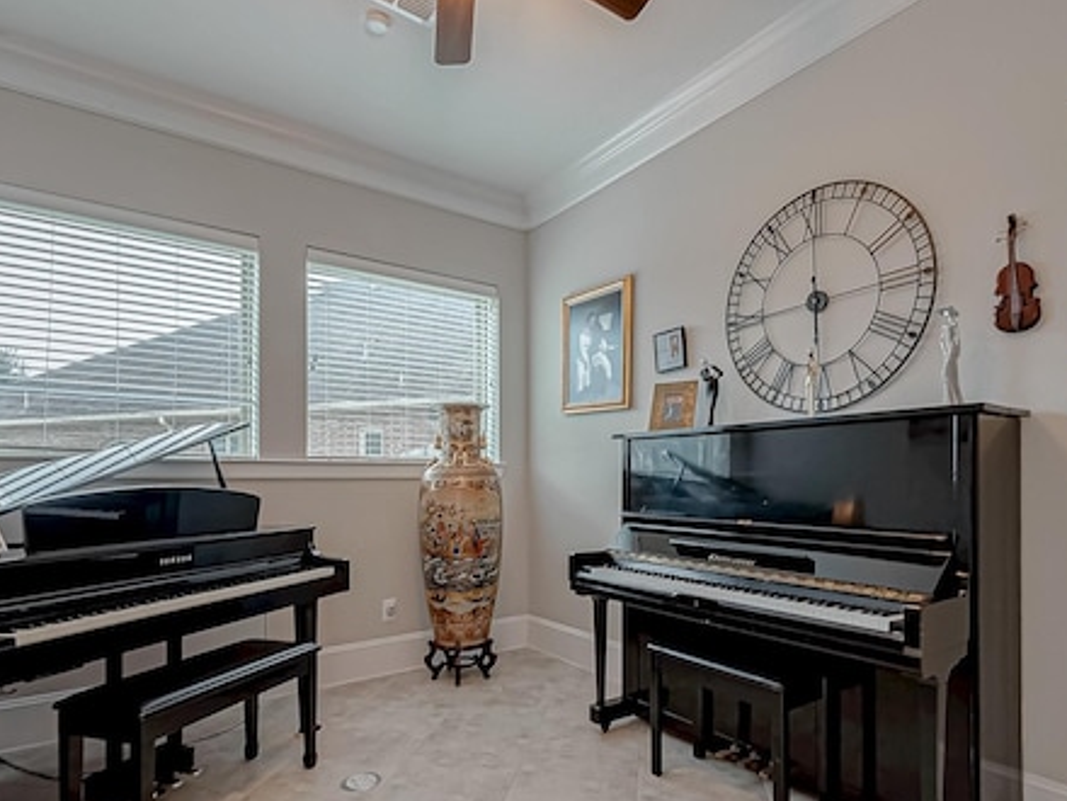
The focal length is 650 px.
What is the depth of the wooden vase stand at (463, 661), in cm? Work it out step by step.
Edges: (423, 661), (497, 659)
True size ≈ 39.8 cm
Size in pixels = √((497 − 423)² + (661 − 659)²) = 74 px
Depth = focal length × true size / size in pixels = 650 × 39.8 / 74 = 349.6 cm
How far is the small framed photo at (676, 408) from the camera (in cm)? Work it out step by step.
Edges: (673, 380), (673, 430)
True size ≈ 23.0 cm
Size in pixels = 430 − 380 = 50 px
Depth = focal length × true size / size in pixels = 650 × 23.0 / 50 = 299.0 cm
